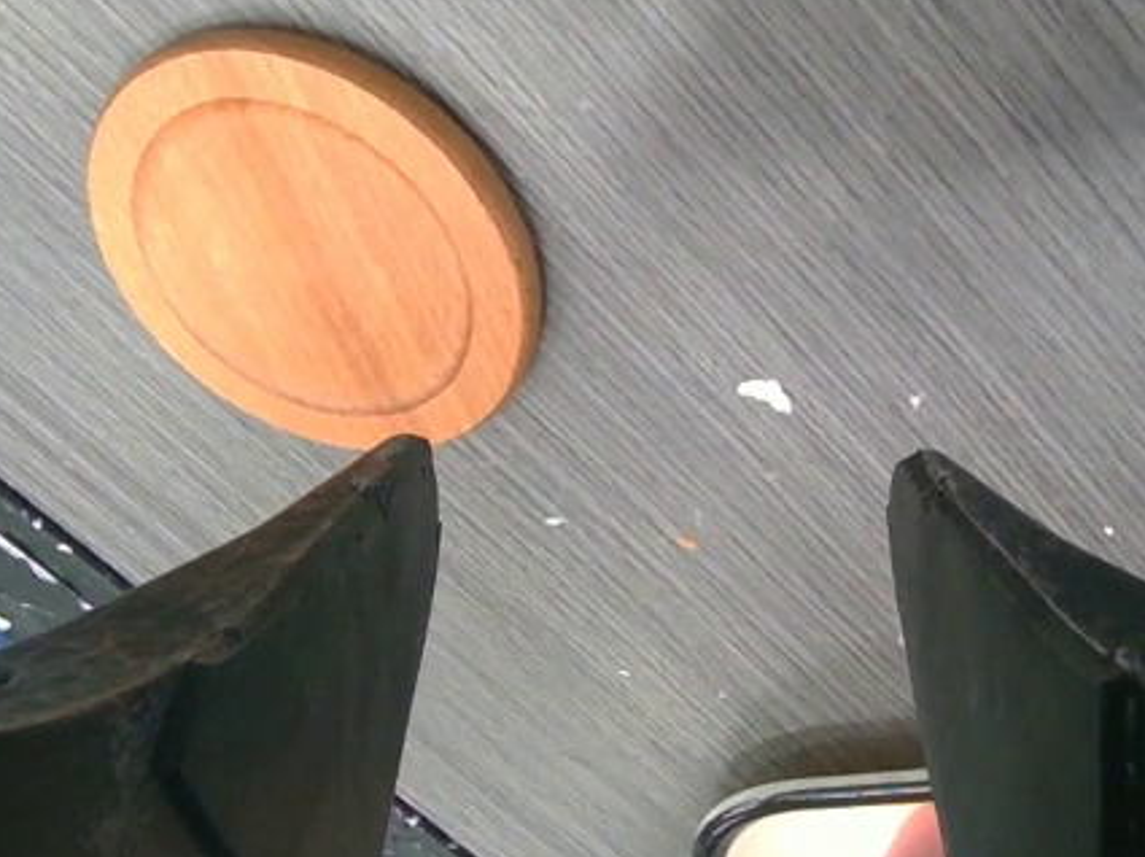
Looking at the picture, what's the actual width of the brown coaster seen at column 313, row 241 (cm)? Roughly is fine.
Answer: About 9 centimeters across.
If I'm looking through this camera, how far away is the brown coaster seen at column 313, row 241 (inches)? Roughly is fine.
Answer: About 8 inches.
